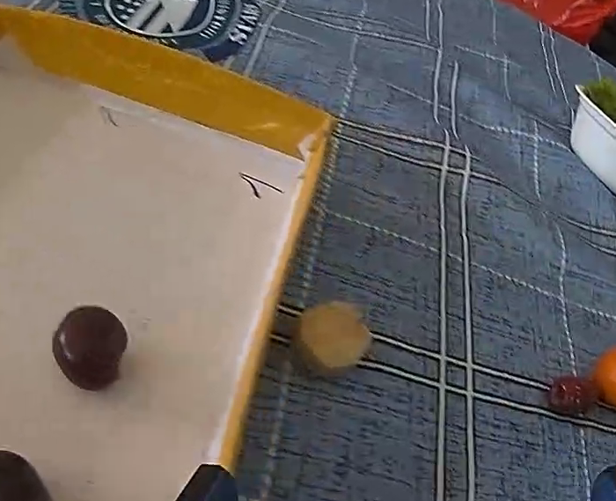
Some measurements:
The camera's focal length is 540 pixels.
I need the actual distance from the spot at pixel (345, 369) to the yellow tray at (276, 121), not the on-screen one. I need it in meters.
Measured point to point, the spot at pixel (345, 369) and the yellow tray at (276, 121) are 0.136 m apart.
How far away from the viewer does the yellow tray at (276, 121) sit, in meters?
The depth of the yellow tray at (276, 121) is 0.280 m.
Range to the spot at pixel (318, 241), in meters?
In camera coordinates, the spot at pixel (318, 241) has a depth of 0.273 m.
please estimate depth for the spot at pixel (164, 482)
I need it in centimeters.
The z-distance from the camera to the spot at pixel (164, 482) is 17.2 cm.
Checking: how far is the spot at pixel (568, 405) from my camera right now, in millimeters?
The spot at pixel (568, 405) is at a depth of 239 mm.
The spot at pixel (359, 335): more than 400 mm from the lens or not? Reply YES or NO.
NO
